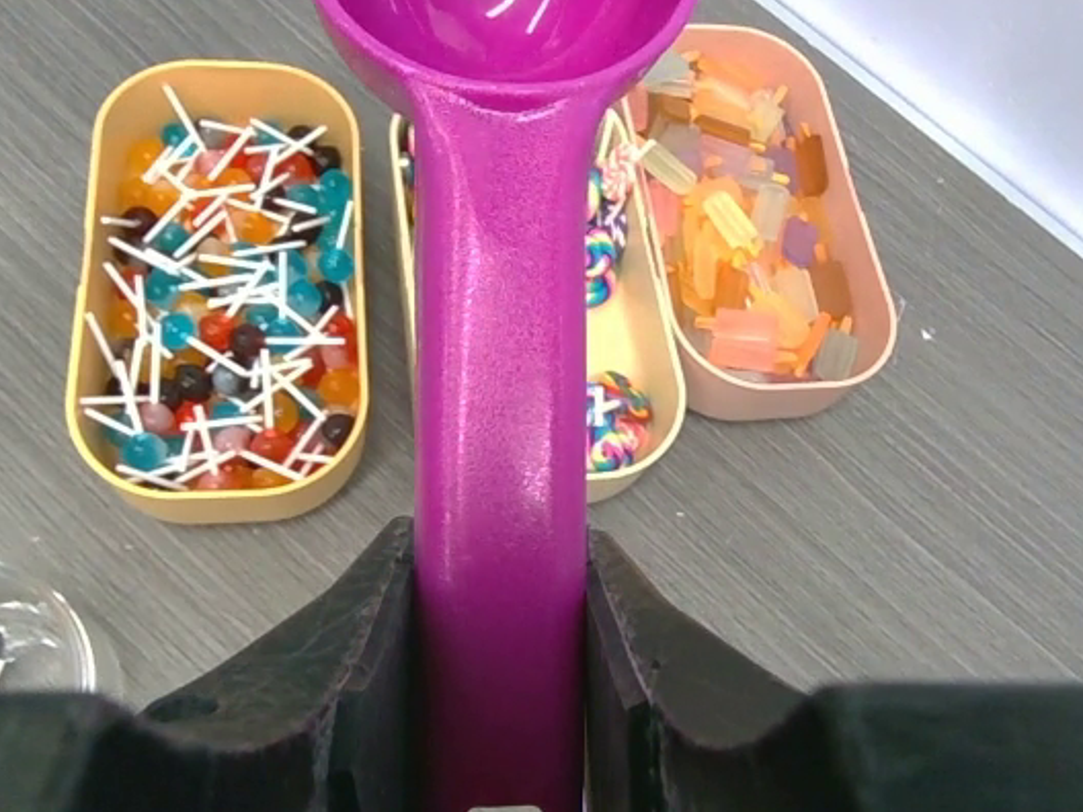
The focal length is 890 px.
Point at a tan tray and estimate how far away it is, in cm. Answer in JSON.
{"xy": [224, 87], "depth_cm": 37.1}
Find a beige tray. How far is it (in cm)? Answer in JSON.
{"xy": [731, 398], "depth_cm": 35.9}
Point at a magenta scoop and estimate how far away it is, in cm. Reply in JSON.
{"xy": [501, 52], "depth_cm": 12.8}
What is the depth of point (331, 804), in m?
0.06
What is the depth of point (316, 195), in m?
0.37
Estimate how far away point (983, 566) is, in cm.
38.1
